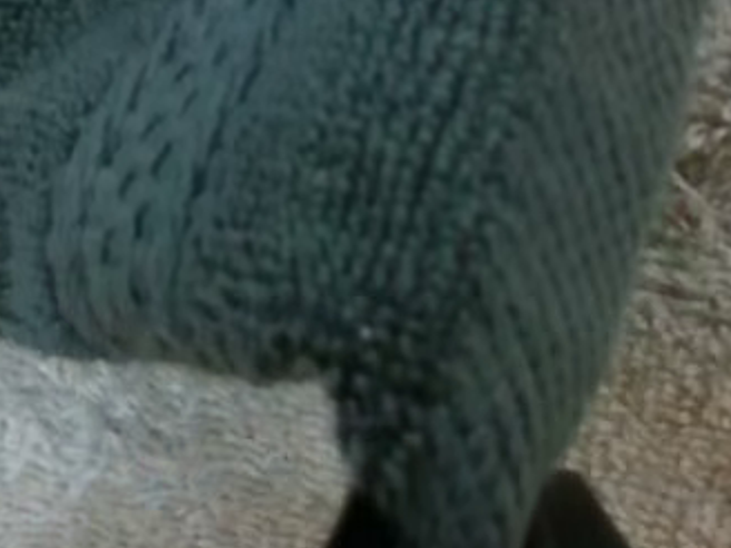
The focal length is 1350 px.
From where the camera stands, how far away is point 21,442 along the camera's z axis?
170 millimetres

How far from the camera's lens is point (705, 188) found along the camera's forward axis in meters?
0.16

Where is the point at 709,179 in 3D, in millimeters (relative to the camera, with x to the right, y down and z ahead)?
(40, -11, 157)

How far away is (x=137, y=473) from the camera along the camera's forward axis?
16.9 cm

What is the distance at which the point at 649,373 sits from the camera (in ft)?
0.52

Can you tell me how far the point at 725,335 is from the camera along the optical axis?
6.20 inches

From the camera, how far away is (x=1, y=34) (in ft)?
0.53

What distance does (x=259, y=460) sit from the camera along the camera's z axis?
16.7 cm

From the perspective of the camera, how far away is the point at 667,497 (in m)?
0.16

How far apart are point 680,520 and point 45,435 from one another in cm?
7.8

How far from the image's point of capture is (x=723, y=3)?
0.15m

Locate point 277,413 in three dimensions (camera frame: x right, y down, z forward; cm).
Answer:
(-1.1, 1.7, 16.6)

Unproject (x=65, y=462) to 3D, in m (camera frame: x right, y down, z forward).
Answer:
(-0.037, 0.023, 0.170)
